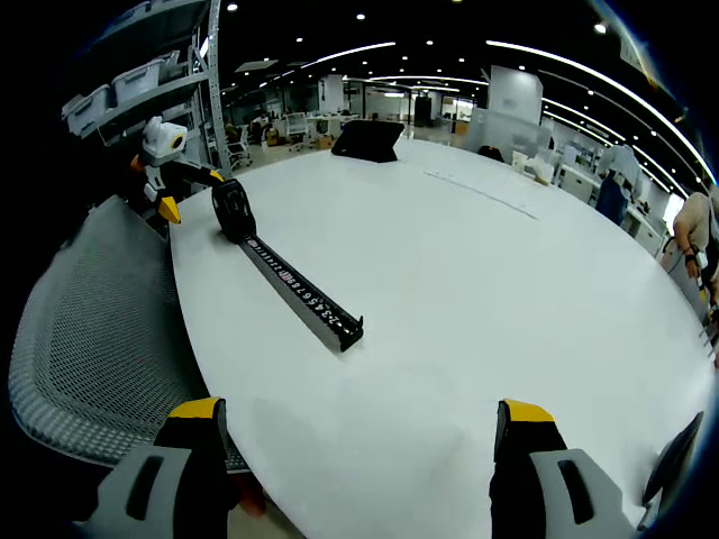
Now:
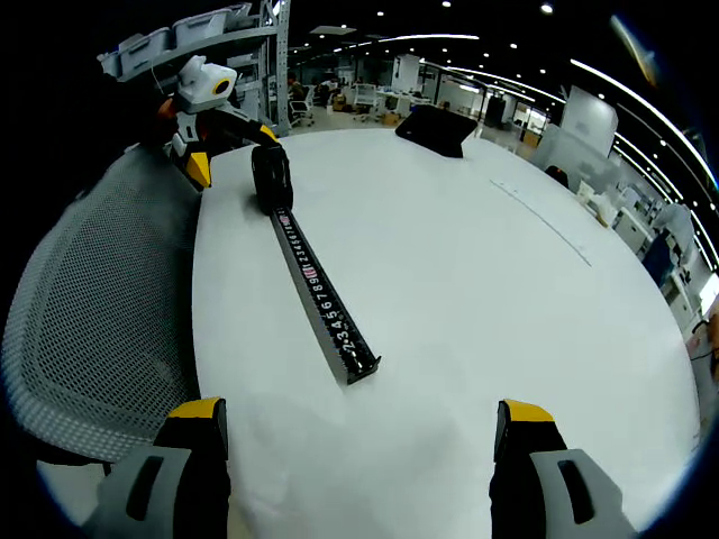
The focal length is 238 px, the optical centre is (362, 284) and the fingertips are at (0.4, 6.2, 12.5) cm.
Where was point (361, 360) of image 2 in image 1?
[347, 327]
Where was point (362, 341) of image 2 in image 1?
[344, 313]
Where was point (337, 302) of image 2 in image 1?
[315, 291]
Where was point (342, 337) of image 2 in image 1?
[326, 315]
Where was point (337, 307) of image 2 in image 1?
[316, 294]
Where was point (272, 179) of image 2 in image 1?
[235, 210]
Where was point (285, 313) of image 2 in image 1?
[272, 313]
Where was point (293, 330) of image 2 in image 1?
[282, 324]
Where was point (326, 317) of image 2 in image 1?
[309, 304]
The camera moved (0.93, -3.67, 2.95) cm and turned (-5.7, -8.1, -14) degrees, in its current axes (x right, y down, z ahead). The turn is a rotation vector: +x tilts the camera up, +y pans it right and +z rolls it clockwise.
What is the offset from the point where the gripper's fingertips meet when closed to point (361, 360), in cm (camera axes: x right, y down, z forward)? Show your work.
Same point in image 1: (347, 327)
Lens distortion: small
Without the rotation = (347, 327) rotated by (5.7, 8.1, 14) degrees = (373, 302)
Shift in y = 302 − 360 = -58 px
Pixels from centre = 302 − 284 = 18 px
Depth = (focal length × move down − pixels from centre × move ahead) / shift = (238 × (-3.67) − 18 × 2.95) / (-58) = (-873.46 − 53.1) / (-58) = -926.56 / (-58) = 16.0 cm
Right of the camera ≈ 0.0 cm
Down from the camera ≈ 5.3 cm
Offset = (right, down, depth) − fingertips = (0.0, 5.3, 16.0) − (0.4, 6.2, 12.5) = (-0.4, -0.9, 3.5) cm
Would the fingertips close on that exact spot? no
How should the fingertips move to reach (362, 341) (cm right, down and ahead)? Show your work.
Same point in image 1: (344, 313)
Lens distortion: small
Without the rotation = (344, 313) rotated by (5.7, 8.1, 14) degrees = (374, 288)
Shift in y = 288 − 341 = -53 px
Pixels from centre = 288 − 284 = 4 px
Depth = (focal length × move down − pixels from centre × move ahead) / shift = (238 × (-3.67) − 4 × 2.95) / (-53) = (-873.46 − 11.8) / (-53) = -885.26 / (-53) = 16.7 cm
Right of the camera = (x − centre x) × depth / focal length = (362 − 362) × 16.7 / 238 = 0.0 cm
Down from the camera = (y − centre y) × depth / focal length = (341 − 284) × 16.7 / 238 = 4.0 cm
Offset = (right, down, depth) − fingertips = (0.0, 4.0, 16.7) − (0.4, 6.2, 12.5) = (-0.4, -2.2, 4.2) cm
Would the fingertips close on that exact spot? no
